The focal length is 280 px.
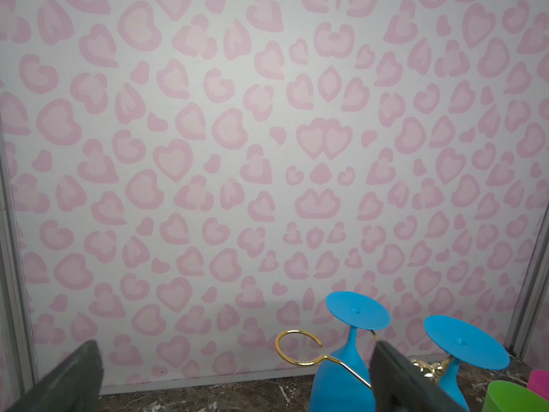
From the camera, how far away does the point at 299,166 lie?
582 mm

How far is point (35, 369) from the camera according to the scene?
1.663ft

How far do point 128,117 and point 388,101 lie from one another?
51.6 cm

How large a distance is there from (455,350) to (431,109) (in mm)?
476

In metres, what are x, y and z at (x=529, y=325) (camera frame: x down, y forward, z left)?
(0.289, 0.840, -0.653)

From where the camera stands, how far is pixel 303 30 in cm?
52.1

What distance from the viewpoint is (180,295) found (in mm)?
566

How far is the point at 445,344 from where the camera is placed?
33.8cm

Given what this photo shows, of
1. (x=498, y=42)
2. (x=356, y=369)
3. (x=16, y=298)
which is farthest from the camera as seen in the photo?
(x=498, y=42)

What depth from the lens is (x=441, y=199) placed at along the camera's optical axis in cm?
70.1

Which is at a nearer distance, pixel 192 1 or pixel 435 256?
pixel 192 1

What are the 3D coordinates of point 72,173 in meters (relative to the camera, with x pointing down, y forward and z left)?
(-0.054, 0.447, 0.366)

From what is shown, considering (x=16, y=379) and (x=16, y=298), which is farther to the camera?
(x=16, y=379)

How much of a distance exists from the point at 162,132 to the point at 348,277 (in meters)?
0.51

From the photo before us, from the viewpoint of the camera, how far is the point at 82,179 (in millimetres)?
455

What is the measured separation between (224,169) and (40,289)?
42.1 centimetres

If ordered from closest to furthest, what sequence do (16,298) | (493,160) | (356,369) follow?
(356,369)
(16,298)
(493,160)

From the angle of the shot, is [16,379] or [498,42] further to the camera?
[498,42]

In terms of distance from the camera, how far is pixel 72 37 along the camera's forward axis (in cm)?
40.2

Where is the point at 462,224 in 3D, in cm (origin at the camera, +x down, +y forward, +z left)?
(3.9, 73.4, -43.7)

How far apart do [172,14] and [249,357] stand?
26.80 inches

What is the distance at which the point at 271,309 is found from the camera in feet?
2.10

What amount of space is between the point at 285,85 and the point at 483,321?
786mm
